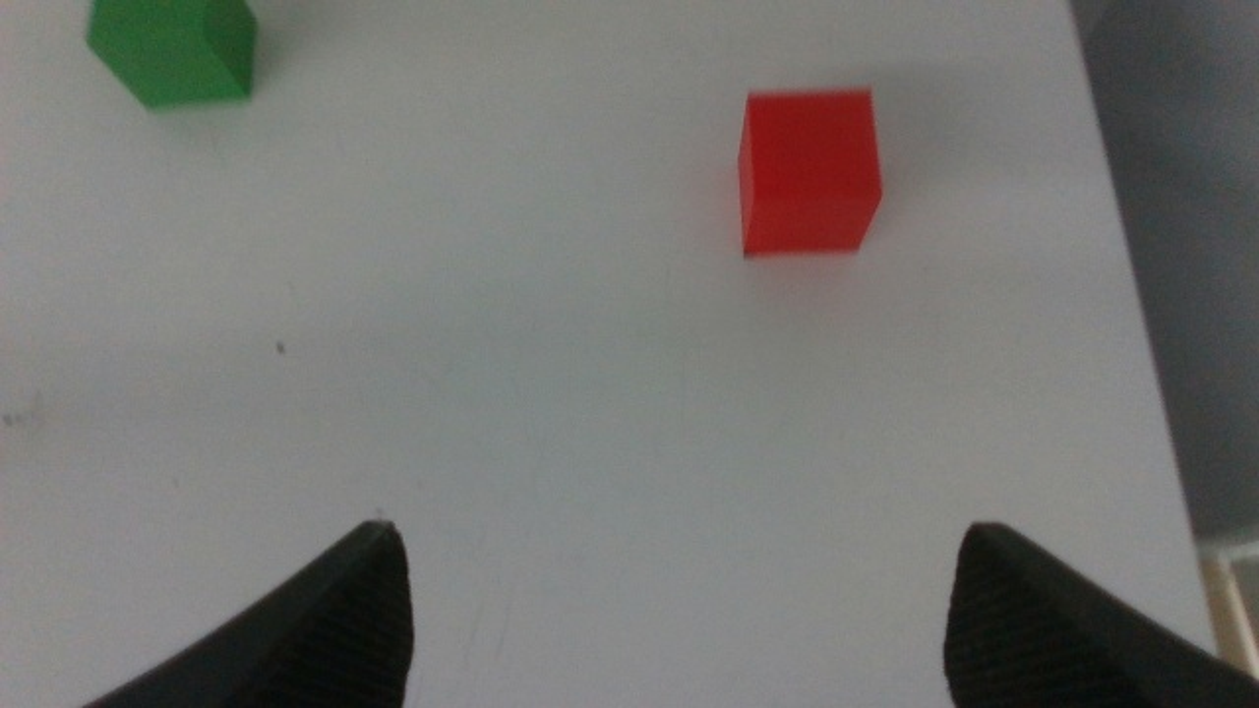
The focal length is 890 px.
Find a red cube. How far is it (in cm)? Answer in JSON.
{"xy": [811, 185], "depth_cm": 34.8}
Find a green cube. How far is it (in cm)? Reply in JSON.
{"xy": [172, 46], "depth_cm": 39.3}
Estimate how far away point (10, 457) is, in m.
0.373
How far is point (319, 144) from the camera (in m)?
0.417
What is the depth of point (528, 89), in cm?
42.3
